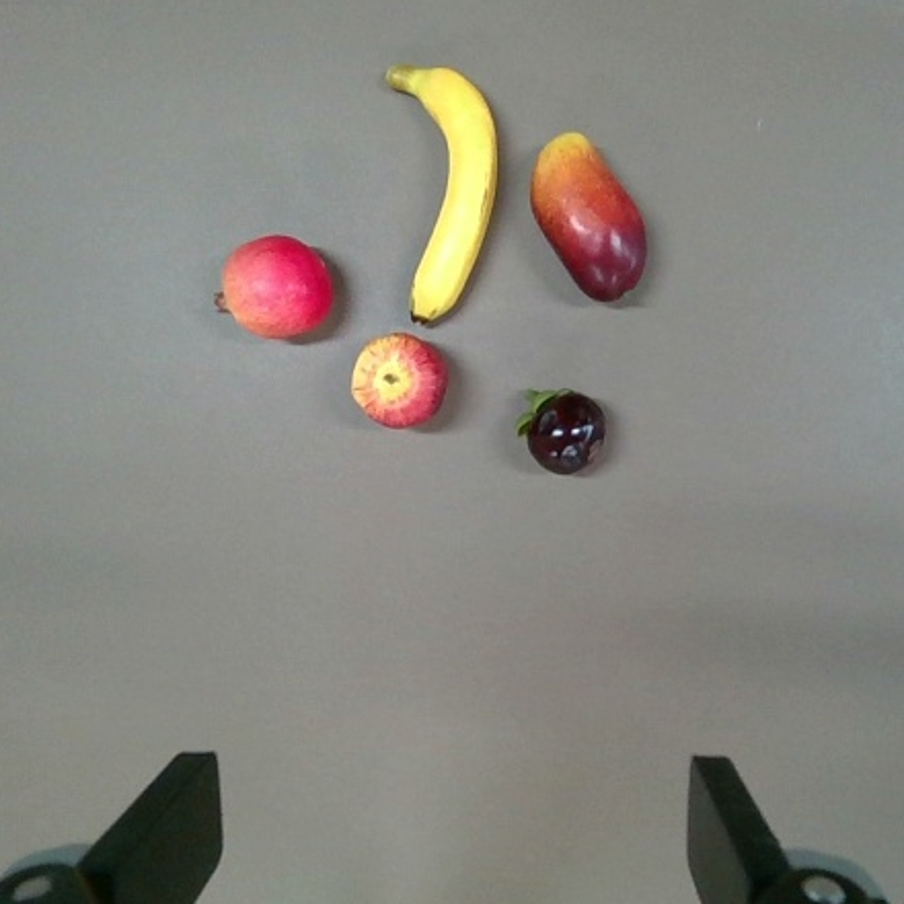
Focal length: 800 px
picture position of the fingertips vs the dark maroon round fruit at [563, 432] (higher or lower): lower
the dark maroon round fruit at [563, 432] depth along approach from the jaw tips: 16.6 inches
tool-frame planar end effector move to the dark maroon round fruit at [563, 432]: 2.1 inches to the right, 2.8 inches up
